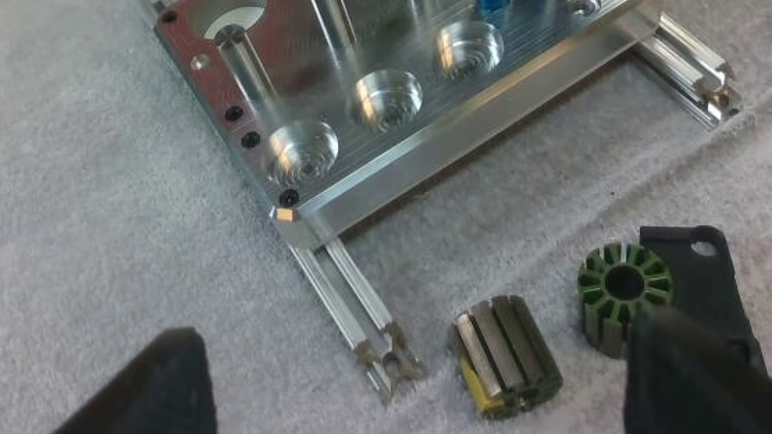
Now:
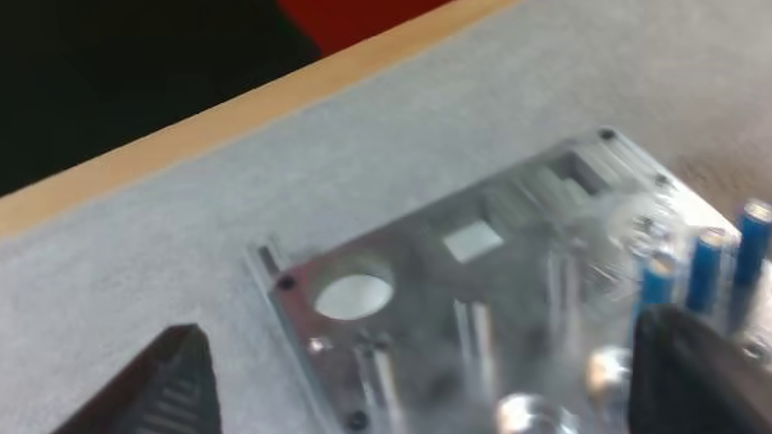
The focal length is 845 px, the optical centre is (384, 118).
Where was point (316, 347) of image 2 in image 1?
[198, 64]
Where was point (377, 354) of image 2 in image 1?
[236, 45]
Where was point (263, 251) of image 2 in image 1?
[157, 3]
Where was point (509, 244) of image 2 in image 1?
out of view
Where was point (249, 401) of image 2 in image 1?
[156, 130]
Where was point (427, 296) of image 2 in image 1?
[297, 9]
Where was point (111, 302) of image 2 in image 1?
[26, 69]
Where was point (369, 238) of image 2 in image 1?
out of view
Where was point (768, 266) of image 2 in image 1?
out of view
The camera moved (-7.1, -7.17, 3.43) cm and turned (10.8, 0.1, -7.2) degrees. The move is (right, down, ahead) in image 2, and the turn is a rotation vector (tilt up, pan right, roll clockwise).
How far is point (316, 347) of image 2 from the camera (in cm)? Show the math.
Same point in image 1: (198, 64)
Lens distortion: small
Corrected for the turn = (198, 64) rotated by (-10.8, -0.1, 7.2) degrees = (194, 200)
Disparity in y = 200 - 347 = -147 px
Pixels from centre = 200 - 118 = 82 px
Depth = (focal length * move down - pixels from centre * move ahead) / disparity = (845 * (-7.17) - 82 * 3.43) / (-147) = (-6058.65 - 281.26) / (-147) = -6339.91 / (-147) = 43.1 cm
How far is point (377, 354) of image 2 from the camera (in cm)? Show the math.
Same point in image 1: (236, 45)
Lens distortion: small
Corrected for the turn = (236, 45) rotated by (-10.8, -0.1, 7.2) degrees = (235, 186)
Disparity in y = 186 - 354 = -168 px
Pixels from centre = 186 - 118 = 68 px
Depth = (focal length * move down - pixels from centre * move ahead) / disparity = (845 * (-7.17) - 68 * 3.43) / (-168) = (-6058.65 - 233.24) / (-168) = -6291.89 / (-168) = 37.5 cm
